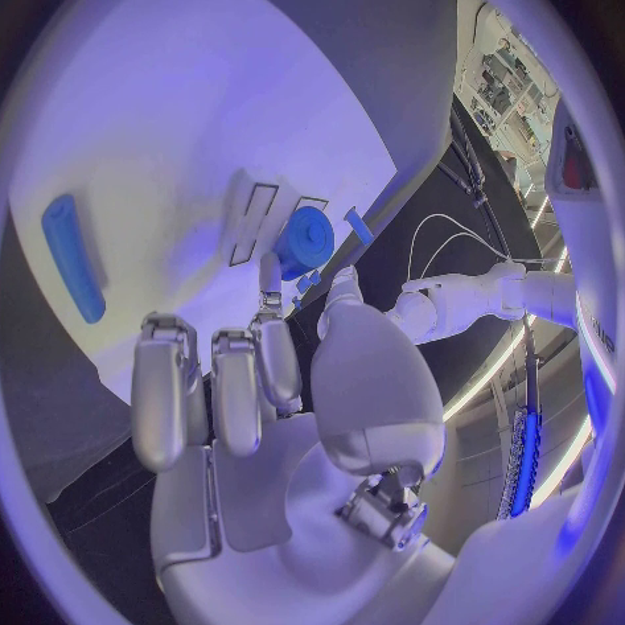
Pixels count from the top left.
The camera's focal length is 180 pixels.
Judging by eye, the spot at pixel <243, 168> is 7.9 centimetres from the camera.
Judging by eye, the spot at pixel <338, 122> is 9.7 centimetres from the camera.
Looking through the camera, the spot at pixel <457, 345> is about 83.1 centimetres away.
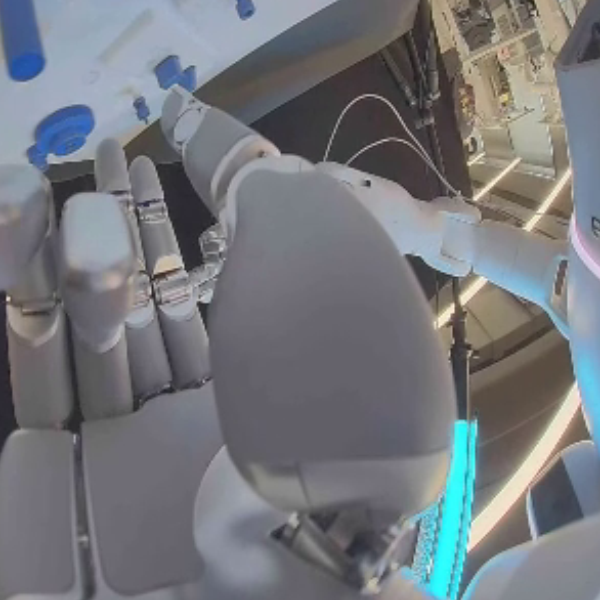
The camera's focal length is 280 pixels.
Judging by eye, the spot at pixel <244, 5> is 14.1 centimetres from the camera.
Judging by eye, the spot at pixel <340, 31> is 34.8 centimetres from the camera.
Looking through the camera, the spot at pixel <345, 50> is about 45.3 centimetres away.
